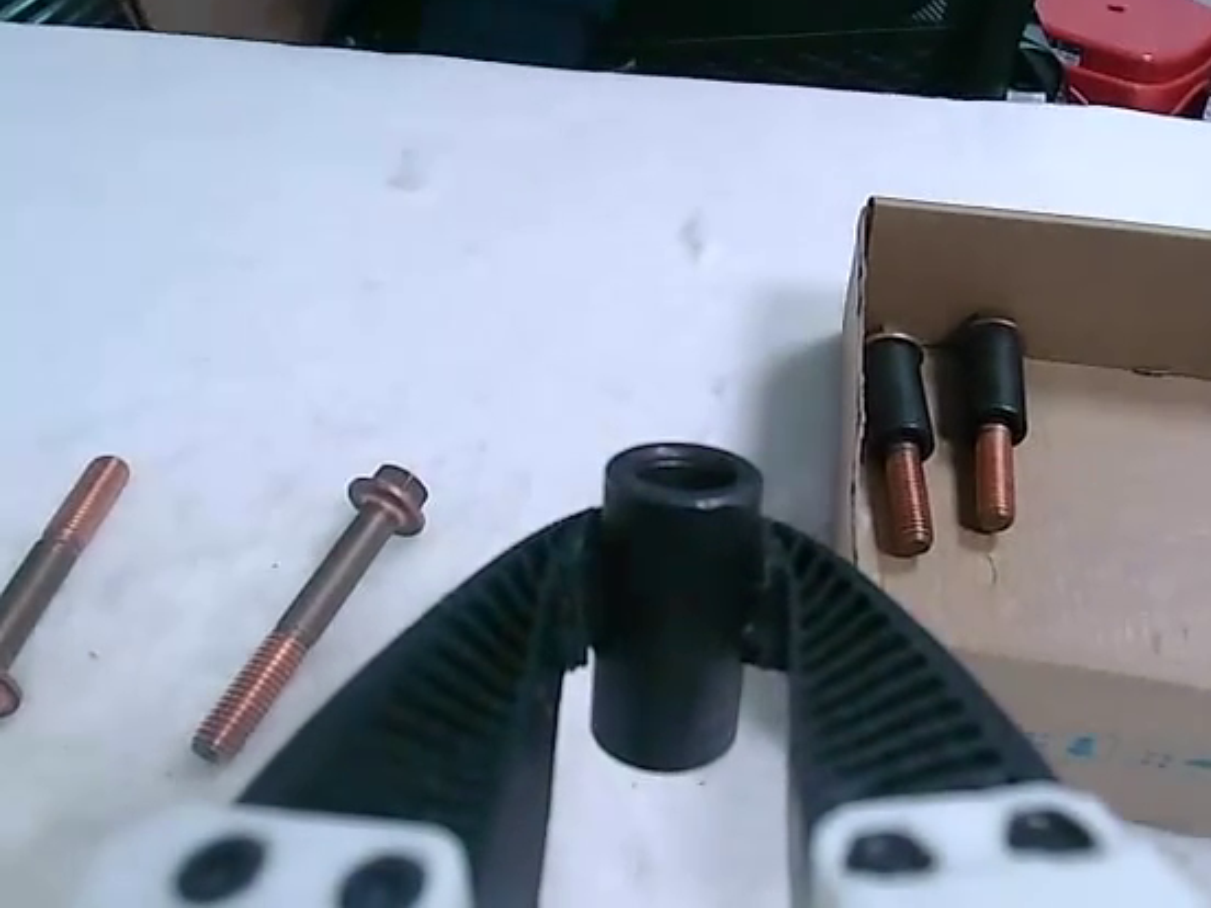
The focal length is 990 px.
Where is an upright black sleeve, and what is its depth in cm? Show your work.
Location: (678, 613)
Endpoints: (586, 610), (786, 603)
Span in the image = √((786 - 586)² + (610 - 603)²) = 200 px
Actual span ≈ 2.4 cm
Depth = focal length · actual span / span in the image = 990 · 2.4 / 200 = 11.9 cm
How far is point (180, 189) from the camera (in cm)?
37.2
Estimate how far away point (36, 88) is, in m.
0.426
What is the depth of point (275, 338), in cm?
30.7
